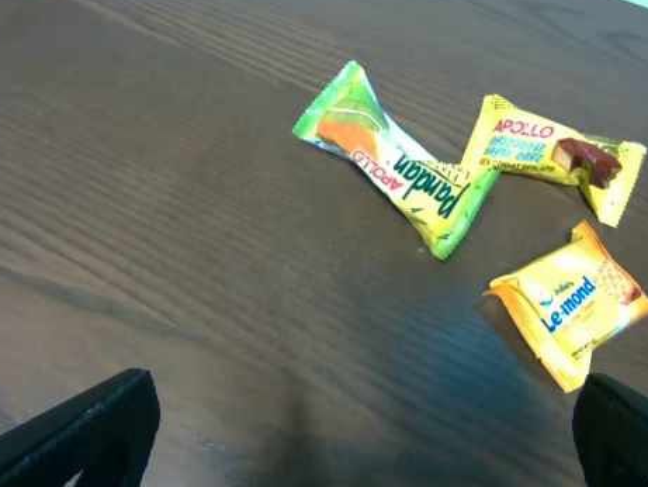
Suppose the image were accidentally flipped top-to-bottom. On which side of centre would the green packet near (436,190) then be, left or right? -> right
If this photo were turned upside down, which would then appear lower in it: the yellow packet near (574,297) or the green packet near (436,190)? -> the green packet
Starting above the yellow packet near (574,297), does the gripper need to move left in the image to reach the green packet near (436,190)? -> yes
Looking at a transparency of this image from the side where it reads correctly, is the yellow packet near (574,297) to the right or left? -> right
